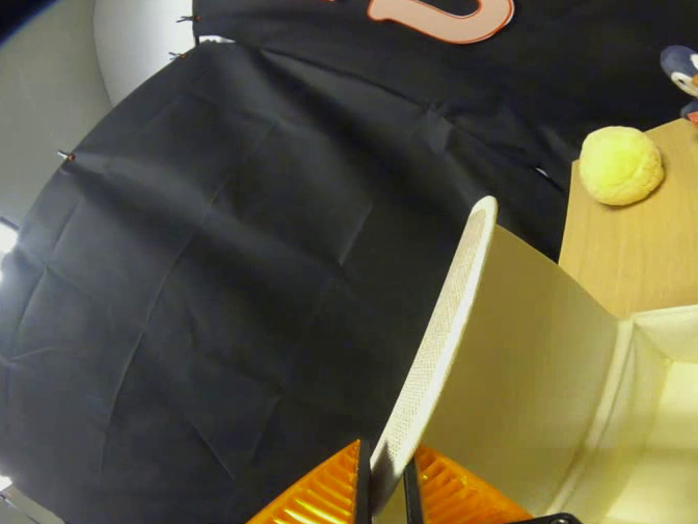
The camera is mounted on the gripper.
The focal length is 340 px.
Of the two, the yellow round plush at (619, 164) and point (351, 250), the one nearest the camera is the yellow round plush at (619, 164).
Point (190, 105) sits 34 inches from the camera.
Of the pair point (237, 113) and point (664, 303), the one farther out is point (237, 113).
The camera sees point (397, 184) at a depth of 37 inches.
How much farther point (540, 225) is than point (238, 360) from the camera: 11 inches.
